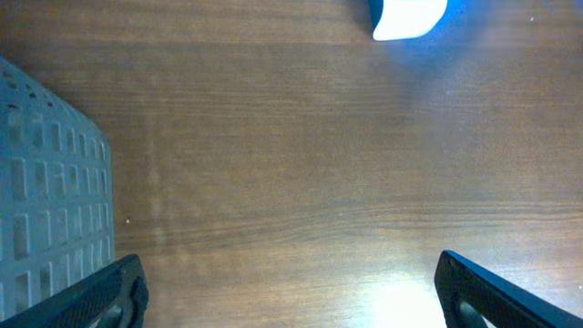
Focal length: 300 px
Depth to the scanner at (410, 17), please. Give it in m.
0.391

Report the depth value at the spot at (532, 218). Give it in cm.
44.6

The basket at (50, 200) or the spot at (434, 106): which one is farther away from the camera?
spot at (434, 106)

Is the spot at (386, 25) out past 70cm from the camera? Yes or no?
no

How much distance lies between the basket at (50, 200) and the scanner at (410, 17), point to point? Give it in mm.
443

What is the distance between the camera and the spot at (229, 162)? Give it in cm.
39.1

